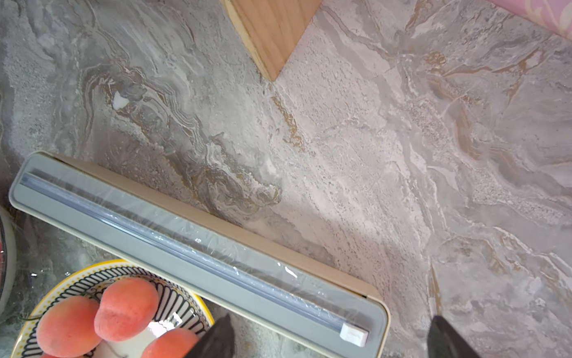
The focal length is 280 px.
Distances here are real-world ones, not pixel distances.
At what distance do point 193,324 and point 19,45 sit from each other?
0.392 meters

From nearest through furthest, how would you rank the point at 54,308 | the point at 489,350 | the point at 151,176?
the point at 489,350 < the point at 54,308 < the point at 151,176

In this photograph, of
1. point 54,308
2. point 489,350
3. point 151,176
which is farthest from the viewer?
point 151,176

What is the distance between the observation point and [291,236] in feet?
0.975

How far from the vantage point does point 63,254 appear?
0.346 meters

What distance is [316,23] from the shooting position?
325 millimetres

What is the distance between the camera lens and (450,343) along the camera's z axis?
7.5 centimetres

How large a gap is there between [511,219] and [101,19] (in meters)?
0.529

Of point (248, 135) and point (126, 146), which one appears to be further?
point (126, 146)

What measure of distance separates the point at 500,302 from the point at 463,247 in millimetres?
59

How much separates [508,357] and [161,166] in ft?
1.331

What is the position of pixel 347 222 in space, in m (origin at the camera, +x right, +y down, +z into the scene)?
(0.067, 0.043, 0.287)

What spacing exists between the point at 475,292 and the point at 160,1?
0.480m

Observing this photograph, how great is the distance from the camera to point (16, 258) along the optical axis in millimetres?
329

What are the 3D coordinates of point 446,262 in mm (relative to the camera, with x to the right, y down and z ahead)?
(164, 80, 261)

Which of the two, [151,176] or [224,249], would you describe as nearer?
[224,249]

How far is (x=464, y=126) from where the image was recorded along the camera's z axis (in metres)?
0.274

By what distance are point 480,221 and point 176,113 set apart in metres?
0.355

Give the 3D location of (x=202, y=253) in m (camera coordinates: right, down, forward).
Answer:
(-0.069, 0.059, 0.248)

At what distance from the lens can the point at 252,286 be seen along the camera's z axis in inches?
9.24

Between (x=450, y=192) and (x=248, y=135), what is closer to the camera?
(x=450, y=192)

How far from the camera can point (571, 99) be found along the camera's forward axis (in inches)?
10.02

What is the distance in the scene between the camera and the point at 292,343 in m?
0.282
